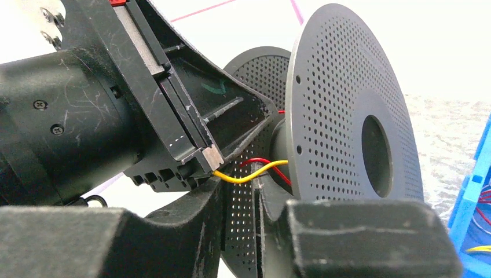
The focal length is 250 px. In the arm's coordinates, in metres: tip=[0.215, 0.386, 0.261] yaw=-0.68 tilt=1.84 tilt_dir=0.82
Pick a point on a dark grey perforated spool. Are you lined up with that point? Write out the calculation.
Dark grey perforated spool: at (343, 89)
Going straight down, the gripper lands at: (240, 169)
Offset right in the image ≈ 0.067 m
Offset up in the image ≈ 0.018 m
Image right, in the arm's axes = (cos(yaw), sin(yaw)) = (cos(-0.68), sin(-0.68)) = (0.778, -0.629)
Image up, in the arm's axes = (-sin(yaw), cos(yaw)) = (0.629, 0.778)
Move = offset right × image right + offset up × image up = 0.067 × (0.778, -0.629) + 0.018 × (0.629, 0.778) = (0.063, -0.028) m
New position = tip + move = (0.215, 0.386) + (0.063, -0.028) = (0.278, 0.358) m
Distance to move = √(0.063² + (-0.028)²) = 0.069 m
Lined up (within 0.02 m)? 0.069 ≥ 0.02, so no
